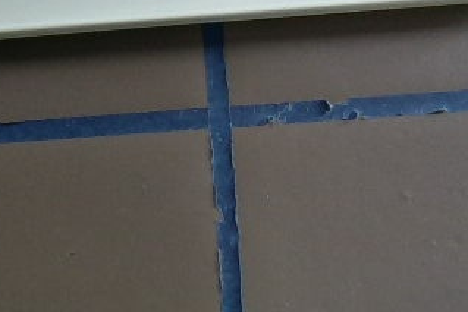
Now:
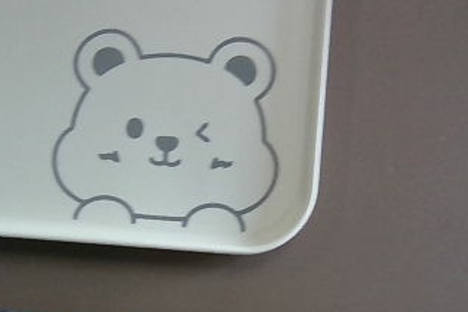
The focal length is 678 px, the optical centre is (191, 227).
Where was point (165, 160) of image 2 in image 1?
out of view
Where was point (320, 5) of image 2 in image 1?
out of view
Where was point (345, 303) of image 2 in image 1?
out of view
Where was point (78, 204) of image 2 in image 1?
out of view
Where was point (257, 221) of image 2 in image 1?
out of view
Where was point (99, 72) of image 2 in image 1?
out of view
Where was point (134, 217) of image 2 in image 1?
out of view
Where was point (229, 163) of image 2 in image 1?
out of view
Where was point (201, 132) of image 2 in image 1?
out of view
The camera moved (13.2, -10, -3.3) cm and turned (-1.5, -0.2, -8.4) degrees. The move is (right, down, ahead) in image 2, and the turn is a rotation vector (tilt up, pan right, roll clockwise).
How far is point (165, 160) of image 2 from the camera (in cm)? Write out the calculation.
In image 1: out of view, so can't triangulate
Estimated depth: about 34.2 cm
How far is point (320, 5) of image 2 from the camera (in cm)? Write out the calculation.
In image 1: out of view, so can't triangulate
Estimated depth: about 34.5 cm
